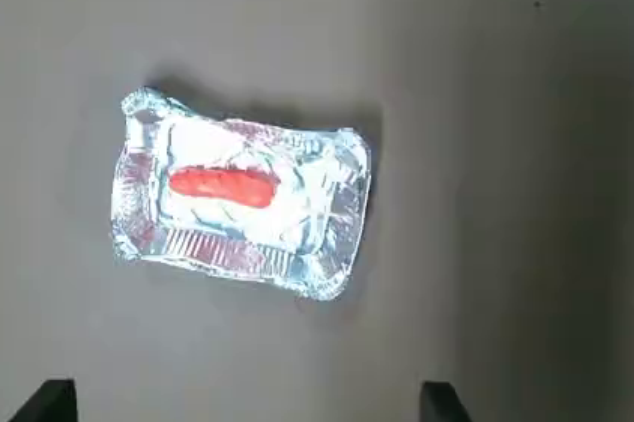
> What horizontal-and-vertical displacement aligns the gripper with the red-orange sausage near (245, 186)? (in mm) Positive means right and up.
-33, 17
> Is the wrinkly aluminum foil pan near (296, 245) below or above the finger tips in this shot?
above
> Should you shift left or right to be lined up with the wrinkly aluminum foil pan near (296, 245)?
right
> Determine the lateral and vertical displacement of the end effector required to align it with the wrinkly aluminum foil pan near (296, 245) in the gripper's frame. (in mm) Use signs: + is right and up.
14, -40
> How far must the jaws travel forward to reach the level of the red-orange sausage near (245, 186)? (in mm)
378
